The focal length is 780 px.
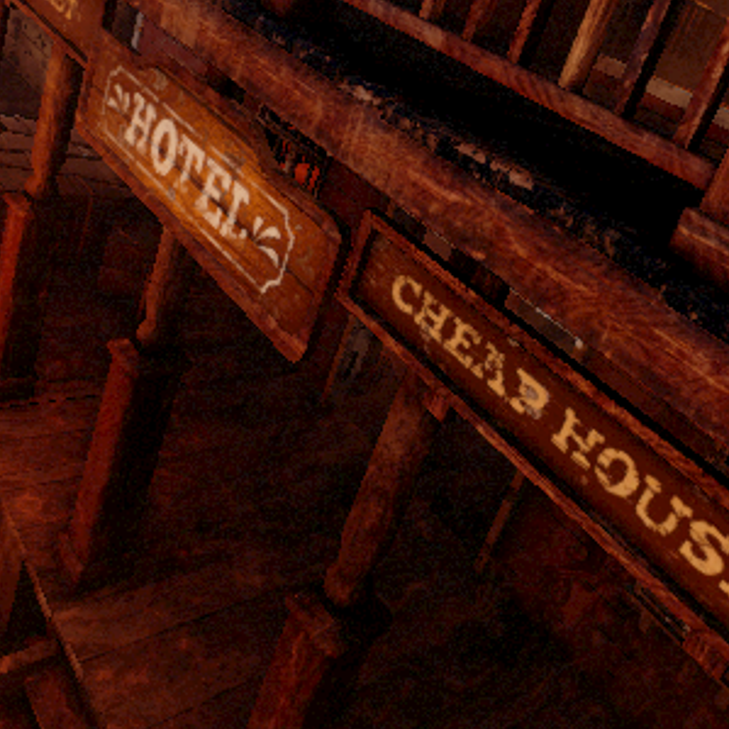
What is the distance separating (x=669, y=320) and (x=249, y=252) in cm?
165

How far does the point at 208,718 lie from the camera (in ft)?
16.4

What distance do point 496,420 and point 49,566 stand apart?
435 cm

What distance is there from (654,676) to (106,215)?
689 cm

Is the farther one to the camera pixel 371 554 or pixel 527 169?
pixel 371 554

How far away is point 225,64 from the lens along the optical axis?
2826mm

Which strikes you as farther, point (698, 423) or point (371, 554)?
point (371, 554)

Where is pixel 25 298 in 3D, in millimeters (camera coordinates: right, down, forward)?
(-2443, -558, 6354)

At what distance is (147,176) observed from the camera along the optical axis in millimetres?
3375

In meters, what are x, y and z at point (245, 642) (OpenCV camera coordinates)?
(-0.68, 1.70, 5.48)

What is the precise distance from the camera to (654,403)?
520cm

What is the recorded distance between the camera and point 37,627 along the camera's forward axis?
20.5 feet

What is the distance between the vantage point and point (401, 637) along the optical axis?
19.1ft

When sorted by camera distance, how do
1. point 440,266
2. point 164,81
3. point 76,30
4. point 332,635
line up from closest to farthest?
point 440,266 < point 164,81 < point 332,635 < point 76,30

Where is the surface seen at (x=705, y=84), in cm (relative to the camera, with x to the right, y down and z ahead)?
(77, -64, 160)

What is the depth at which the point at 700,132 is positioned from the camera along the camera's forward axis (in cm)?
166

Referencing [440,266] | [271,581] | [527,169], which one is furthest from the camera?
[271,581]

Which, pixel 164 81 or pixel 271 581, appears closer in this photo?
pixel 164 81

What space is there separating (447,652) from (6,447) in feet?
11.5

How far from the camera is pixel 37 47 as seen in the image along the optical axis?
13.0 metres

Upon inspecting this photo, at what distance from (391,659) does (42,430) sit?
10.4ft

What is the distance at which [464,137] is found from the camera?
6.75ft

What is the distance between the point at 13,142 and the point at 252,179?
7368 mm
